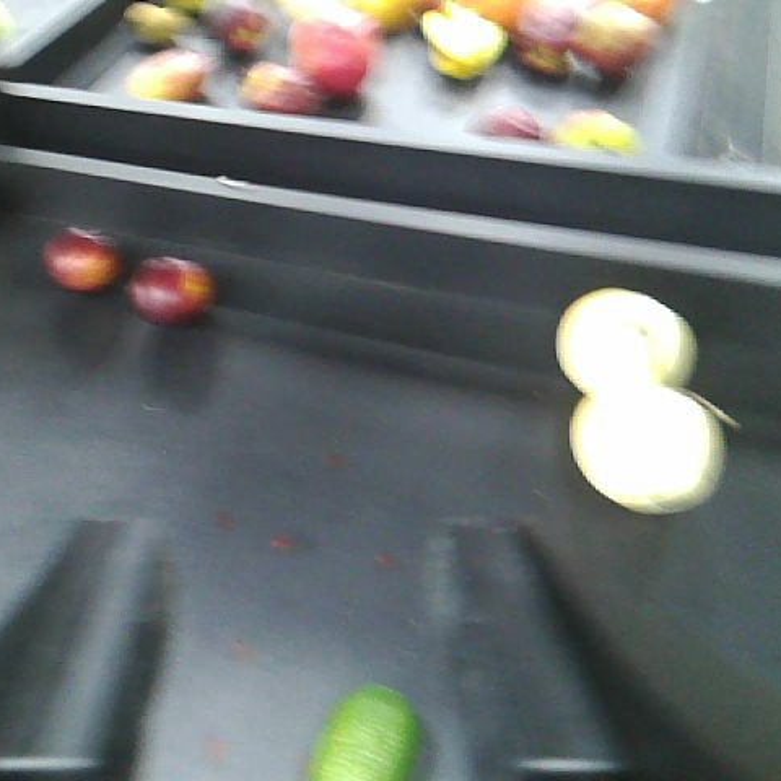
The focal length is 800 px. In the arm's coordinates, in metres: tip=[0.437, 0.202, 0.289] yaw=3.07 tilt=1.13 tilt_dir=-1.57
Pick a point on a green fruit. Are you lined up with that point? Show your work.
Green fruit: pixel (370, 736)
Where the gripper would land if lowered vertically: below the picture
Offset right in the picture ~ 0.001 m
Offset up in the picture ~ 0.084 m
Picture right, in the arm's axes = (cos(yaw), sin(yaw)) = (cos(3.07), sin(3.07)) = (-0.997, 0.072)
Picture up, in the arm's axes = (-sin(yaw), cos(yaw)) = (-0.072, -0.997)
Move = offset right * picture right + offset up * picture up = 0.001 * (-0.997, 0.072) + 0.084 * (-0.072, -0.997) = (-0.007, -0.084) m
Target = tip + move = (0.437, 0.202) + (-0.007, -0.084) = (0.430, 0.118) m
Distance to move = sqrt((-0.007)**2 + (-0.084)**2) = 0.084 m
Lined up (within 0.02 m)? 0.084 >= 0.02, so no
